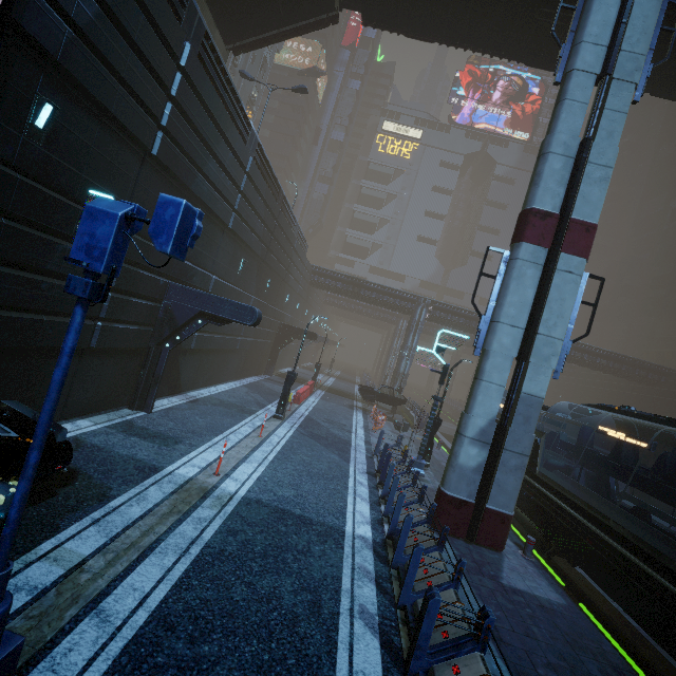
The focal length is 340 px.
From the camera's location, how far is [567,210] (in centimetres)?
1006

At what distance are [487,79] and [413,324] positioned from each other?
75.3 metres

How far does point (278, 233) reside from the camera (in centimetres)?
2303

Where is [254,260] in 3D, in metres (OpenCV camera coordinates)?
(-5.15, -4.76, 20.73)

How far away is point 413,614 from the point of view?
245 inches

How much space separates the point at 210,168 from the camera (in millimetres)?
13070

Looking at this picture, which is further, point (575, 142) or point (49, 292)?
point (575, 142)

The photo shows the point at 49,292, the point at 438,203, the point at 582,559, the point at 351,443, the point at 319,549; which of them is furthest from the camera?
the point at 438,203

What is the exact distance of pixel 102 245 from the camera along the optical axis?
335cm

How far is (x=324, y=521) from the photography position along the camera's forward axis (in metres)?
8.84

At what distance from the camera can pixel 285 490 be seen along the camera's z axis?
9.87 m

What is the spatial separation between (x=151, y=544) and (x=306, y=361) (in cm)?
5103

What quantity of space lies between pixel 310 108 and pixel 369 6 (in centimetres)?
5846

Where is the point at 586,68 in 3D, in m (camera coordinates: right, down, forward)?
(7.60, -8.24, 10.32)

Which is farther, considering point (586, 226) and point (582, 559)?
point (586, 226)

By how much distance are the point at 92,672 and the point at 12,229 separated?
7.79 meters

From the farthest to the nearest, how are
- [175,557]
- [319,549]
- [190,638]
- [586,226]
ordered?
[586,226] > [319,549] > [175,557] > [190,638]

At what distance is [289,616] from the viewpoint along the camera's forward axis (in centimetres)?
558

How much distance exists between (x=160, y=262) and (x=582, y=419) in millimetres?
47330

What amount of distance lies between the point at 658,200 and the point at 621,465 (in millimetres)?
83672

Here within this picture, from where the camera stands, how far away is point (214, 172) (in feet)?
44.1

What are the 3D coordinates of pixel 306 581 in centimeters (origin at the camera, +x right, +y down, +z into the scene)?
(-60, 467, 649)

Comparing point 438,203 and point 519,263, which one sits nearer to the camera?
point 519,263
